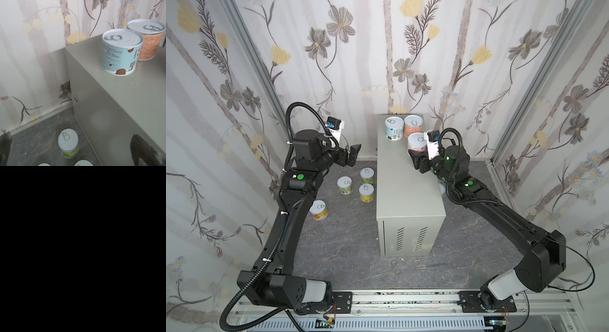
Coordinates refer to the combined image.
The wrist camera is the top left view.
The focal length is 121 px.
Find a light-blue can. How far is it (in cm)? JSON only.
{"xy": [120, 52], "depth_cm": 21.4}
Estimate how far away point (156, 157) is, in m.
0.07
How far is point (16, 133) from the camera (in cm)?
54.1
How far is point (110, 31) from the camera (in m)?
0.26
